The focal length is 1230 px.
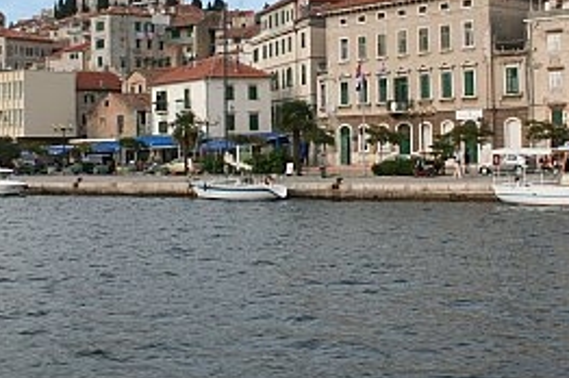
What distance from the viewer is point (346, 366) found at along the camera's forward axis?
61.7ft

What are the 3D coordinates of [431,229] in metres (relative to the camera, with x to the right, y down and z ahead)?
(5.14, 1.40, 43.21)

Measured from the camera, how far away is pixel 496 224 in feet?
146

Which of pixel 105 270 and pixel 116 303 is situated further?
pixel 105 270

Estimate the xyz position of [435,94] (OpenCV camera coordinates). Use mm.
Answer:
(9329, -5829, 75530)

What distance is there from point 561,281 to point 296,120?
5237cm

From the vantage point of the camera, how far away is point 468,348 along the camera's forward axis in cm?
1991

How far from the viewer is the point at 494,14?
238 ft

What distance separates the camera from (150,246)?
4008 centimetres

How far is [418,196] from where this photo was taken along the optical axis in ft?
196

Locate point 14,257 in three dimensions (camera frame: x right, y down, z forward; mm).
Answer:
(-8178, 2045, 37800)

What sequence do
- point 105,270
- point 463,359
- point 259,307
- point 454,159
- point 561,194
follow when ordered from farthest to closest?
point 454,159
point 561,194
point 105,270
point 259,307
point 463,359

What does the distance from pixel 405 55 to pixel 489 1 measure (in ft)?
24.9

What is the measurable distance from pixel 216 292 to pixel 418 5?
51824 mm

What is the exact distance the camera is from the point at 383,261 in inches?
1296

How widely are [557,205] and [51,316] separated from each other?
3239 centimetres

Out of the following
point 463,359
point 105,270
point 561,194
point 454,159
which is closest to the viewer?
point 463,359

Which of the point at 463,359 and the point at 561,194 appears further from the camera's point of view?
the point at 561,194

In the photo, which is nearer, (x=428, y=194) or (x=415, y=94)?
(x=428, y=194)

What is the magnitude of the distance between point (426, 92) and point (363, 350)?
188 feet

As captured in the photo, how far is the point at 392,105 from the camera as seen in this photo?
7772 cm

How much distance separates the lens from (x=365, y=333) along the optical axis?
21565mm

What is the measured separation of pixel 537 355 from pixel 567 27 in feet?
171
